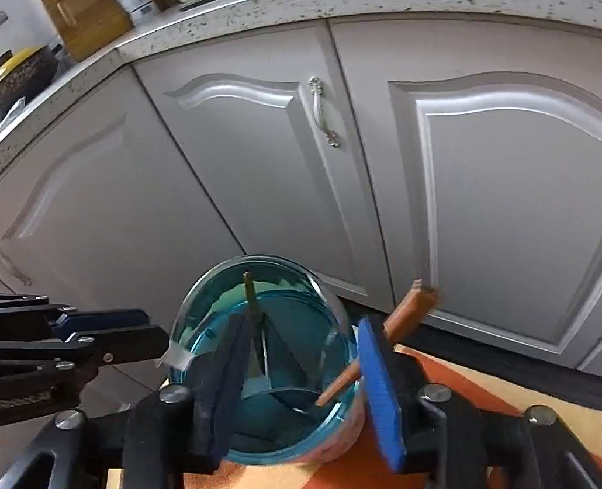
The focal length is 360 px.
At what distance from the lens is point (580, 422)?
197mm

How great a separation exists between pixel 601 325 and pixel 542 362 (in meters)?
0.218

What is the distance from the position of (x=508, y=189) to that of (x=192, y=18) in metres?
0.460

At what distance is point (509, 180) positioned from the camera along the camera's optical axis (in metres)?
0.371

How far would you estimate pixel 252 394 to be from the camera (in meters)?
0.231

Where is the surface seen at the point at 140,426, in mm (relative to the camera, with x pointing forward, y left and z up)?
(66, 35, -40)

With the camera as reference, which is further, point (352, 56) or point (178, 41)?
point (178, 41)

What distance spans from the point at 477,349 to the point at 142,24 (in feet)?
3.558

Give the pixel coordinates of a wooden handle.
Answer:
(403, 316)

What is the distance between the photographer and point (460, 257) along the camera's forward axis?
1.741ft

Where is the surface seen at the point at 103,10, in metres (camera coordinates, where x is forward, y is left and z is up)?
(0.670, 0.503, 0.590)

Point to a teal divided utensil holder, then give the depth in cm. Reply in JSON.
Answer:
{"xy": [207, 304], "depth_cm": 23.3}

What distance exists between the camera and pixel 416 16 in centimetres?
28.2

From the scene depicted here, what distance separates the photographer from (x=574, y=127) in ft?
0.889

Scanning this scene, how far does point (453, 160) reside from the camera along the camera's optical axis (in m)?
0.401

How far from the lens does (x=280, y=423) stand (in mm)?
223

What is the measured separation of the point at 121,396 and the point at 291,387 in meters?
0.754

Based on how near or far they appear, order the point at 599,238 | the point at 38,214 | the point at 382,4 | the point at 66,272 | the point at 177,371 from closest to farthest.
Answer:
the point at 177,371, the point at 382,4, the point at 599,238, the point at 38,214, the point at 66,272

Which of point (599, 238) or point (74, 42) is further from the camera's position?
point (74, 42)
